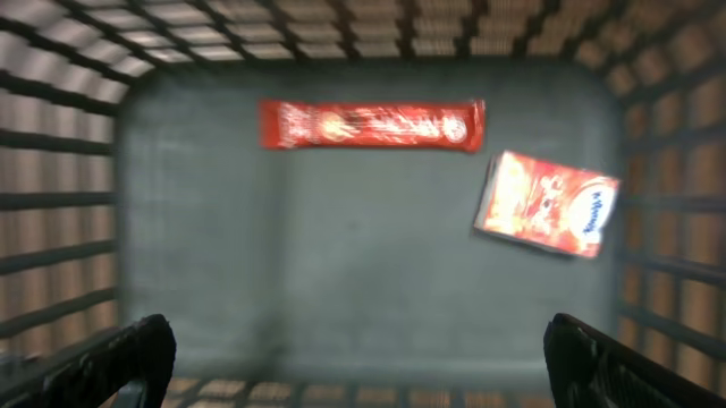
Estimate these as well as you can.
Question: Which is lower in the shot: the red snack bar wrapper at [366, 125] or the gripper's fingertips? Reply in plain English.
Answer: In the shot, the gripper's fingertips appear lower than the red snack bar wrapper at [366, 125].

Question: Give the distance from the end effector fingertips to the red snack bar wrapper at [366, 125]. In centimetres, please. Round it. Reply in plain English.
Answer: Approximately 19 cm.

